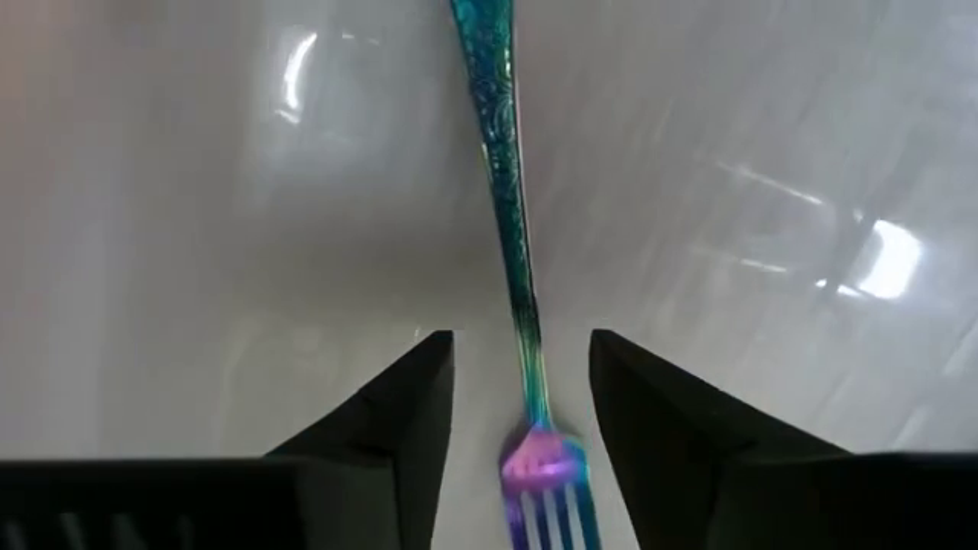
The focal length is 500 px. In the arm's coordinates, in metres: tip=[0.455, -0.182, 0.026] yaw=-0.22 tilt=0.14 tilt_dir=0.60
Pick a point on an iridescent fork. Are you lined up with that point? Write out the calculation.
Iridescent fork: pixel (505, 214)
Spot straight below the gripper: (521, 324)
Offset right in the image ≈ -0.004 m
Offset up in the image ≈ 0.029 m
Image right, in the arm's axes = (cos(yaw), sin(yaw)) = (cos(-0.22), sin(-0.22)) = (0.976, -0.218)
Image up, in the arm's axes = (-sin(yaw), cos(yaw)) = (0.218, 0.976)
Move = offset right · image right + offset up · image up = -0.004 · (0.976, -0.218) + 0.029 · (0.218, 0.976) = (0.002, 0.029) m
New position = tip + move = (0.455, -0.182) + (0.002, 0.029) = (0.457, -0.153) m
Distance to move = √(0.002² + 0.029²) = 0.029 m
Lined up (within 0.02 m)? 0.029 ≥ 0.02, so no
